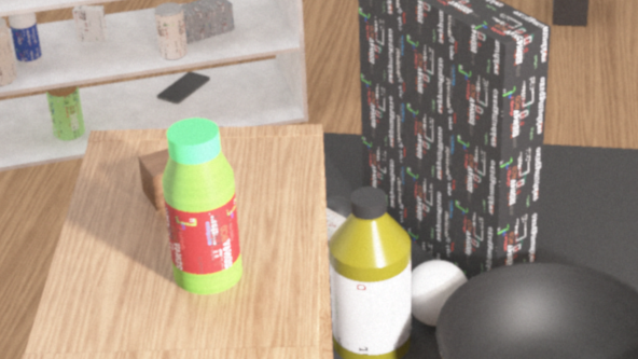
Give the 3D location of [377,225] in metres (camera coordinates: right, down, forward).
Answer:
(0.049, 0.039, 1.088)

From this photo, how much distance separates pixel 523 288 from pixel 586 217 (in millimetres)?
196

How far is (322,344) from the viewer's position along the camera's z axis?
1056 mm

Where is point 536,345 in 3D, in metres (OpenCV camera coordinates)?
(0.191, 0.146, 1.149)

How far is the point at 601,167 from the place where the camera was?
1.391 m

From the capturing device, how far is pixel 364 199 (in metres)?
1.085

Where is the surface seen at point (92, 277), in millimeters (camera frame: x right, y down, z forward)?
(-141, 61, 818)

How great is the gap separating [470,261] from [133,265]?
474 millimetres

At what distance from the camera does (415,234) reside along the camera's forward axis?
50.69 inches

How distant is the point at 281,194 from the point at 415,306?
0.318 m

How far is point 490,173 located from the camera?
114.4 centimetres

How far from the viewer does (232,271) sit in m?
0.800

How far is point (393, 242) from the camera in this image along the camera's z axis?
1094 millimetres

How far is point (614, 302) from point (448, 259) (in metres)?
0.183

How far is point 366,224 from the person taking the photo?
3.566ft

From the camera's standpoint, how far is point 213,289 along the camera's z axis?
79.8cm

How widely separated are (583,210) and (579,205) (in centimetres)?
1.0
